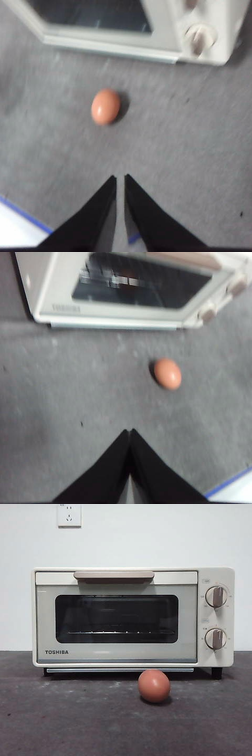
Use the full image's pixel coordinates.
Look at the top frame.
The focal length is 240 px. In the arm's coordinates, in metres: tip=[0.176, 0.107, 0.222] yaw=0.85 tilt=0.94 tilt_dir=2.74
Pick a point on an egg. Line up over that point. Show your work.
Egg: pixel (105, 107)
Where the gripper would land: (184, 226)
Offset right in the image ≈ -0.089 m
Offset up in the image ≈ 0.164 m
Image right, in the arm's axes = (cos(yaw), sin(yaw)) = (cos(0.85), sin(0.85)) = (0.660, 0.751)
Image up, in the arm's axes = (-sin(yaw), cos(yaw)) = (-0.751, 0.660)
Move = offset right × image right + offset up × image up = -0.089 × (0.660, 0.751) + 0.164 × (-0.751, 0.660) = (-0.182, 0.041) m
Target = tip + move = (0.176, 0.107) + (-0.182, 0.041) = (-0.006, 0.148) m
Length of the move = √((-0.182)² + 0.041²) = 0.187 m
Lined up already (within 0.02 m)? 0.187 ≥ 0.02, so no
